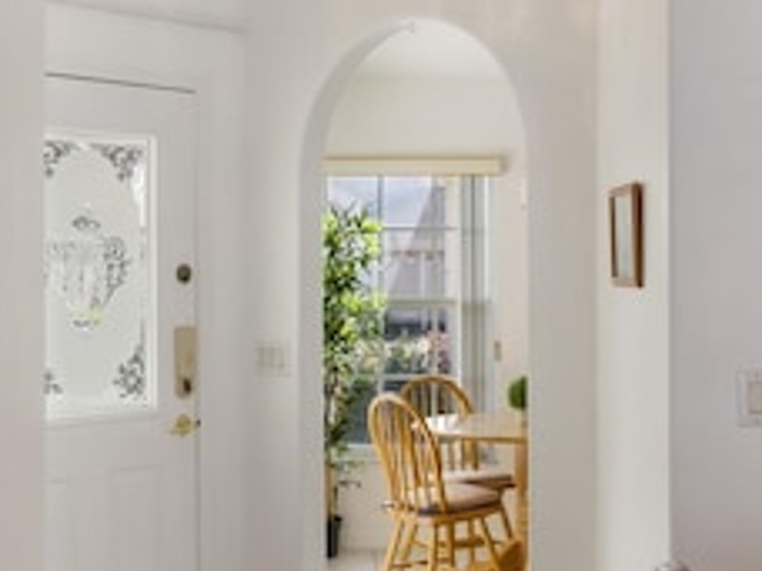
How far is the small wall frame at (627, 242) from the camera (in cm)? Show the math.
Edge pixels: (625, 183), (625, 287)
Physical span ≈ 24.5 cm
Span in pixels = 287 - 183 = 104 px
Focal length ≈ 1300 px
Depth = focal length × physical span / span in pixels = 1300 × 24.5 / 104 = 306.2 cm
